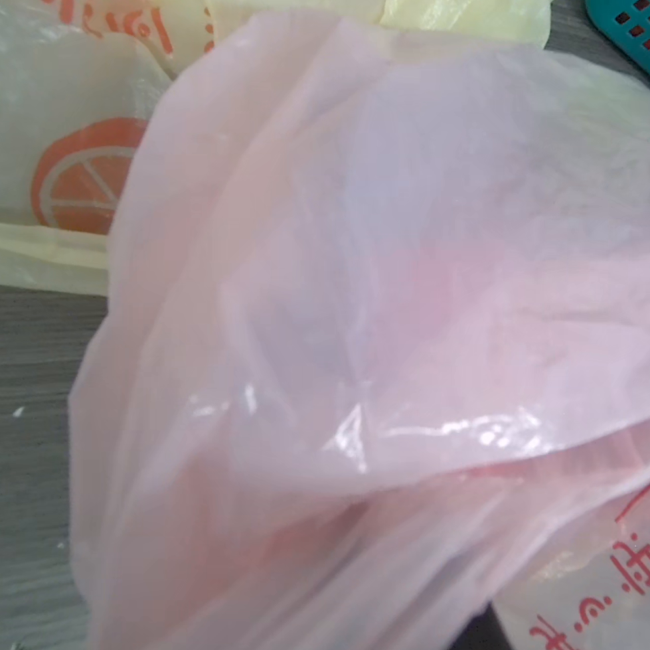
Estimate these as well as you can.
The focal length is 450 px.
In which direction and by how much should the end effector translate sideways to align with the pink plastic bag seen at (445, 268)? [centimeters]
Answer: right by 1.0 centimeters
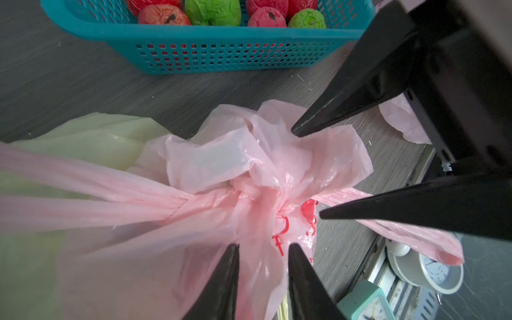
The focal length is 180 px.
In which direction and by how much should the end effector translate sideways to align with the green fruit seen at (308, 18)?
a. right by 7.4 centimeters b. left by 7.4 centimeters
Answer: a.
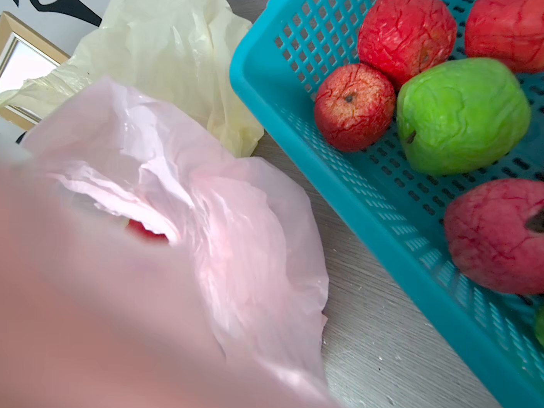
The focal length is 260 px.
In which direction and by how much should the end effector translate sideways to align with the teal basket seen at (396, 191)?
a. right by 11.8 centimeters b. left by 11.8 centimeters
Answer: a.
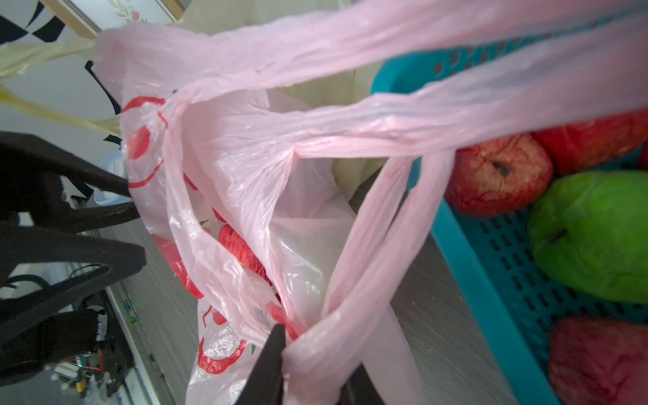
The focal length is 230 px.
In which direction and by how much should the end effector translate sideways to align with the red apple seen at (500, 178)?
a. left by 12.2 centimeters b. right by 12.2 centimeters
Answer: b.
